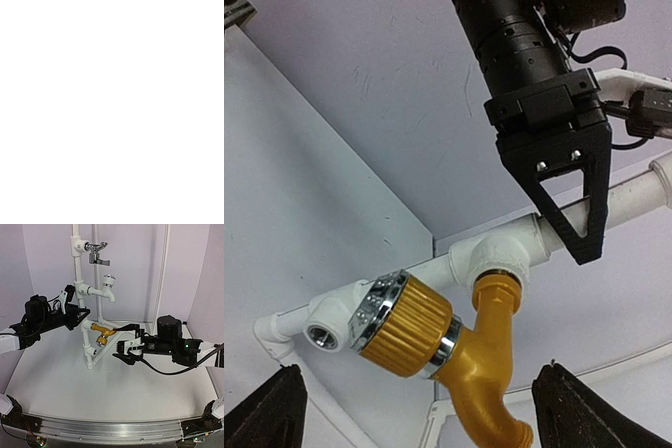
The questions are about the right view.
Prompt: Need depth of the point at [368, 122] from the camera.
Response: Somewhere near 0.635 m.

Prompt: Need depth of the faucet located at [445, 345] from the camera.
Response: Somewhere near 0.117 m.

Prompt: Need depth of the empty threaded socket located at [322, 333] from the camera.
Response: Somewhere near 0.248 m.

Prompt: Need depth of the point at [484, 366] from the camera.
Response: Somewhere near 0.121 m.

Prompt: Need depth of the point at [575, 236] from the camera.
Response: Somewhere near 0.180 m.

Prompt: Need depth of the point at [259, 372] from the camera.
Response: Somewhere near 0.295 m.

